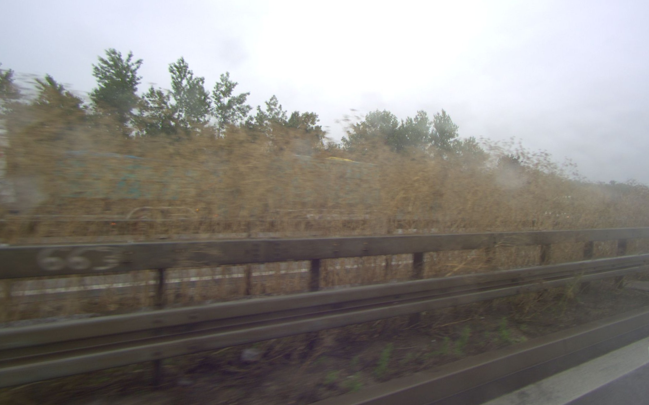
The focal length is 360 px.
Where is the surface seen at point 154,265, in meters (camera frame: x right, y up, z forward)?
(-1.19, -0.42, 2.46)

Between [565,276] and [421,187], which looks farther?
[565,276]

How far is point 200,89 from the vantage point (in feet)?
10.6

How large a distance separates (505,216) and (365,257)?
243 cm

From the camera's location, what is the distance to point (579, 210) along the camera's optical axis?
599cm

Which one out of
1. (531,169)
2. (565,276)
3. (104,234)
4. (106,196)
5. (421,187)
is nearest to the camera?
(104,234)

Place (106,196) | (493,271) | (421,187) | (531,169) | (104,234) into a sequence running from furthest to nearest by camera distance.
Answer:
(531,169), (421,187), (493,271), (106,196), (104,234)

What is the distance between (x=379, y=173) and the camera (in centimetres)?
397

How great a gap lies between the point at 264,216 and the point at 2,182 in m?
1.88

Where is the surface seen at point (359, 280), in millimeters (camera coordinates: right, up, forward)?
(388, -836, 3939)

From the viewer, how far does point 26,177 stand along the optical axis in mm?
2692

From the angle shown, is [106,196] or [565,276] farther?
[565,276]

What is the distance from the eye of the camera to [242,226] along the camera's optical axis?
10.7ft

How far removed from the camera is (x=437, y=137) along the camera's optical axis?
4089cm

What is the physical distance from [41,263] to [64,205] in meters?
0.93

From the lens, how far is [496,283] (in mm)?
4183

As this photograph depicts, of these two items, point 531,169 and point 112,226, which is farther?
point 531,169

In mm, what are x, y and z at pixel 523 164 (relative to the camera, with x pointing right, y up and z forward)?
(3158, 585, 5665)

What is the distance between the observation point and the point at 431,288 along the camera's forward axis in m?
3.66

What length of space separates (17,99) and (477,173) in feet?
16.6

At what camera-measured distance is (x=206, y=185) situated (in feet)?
10.1

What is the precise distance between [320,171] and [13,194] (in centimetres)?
242

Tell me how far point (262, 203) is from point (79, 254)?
138 centimetres
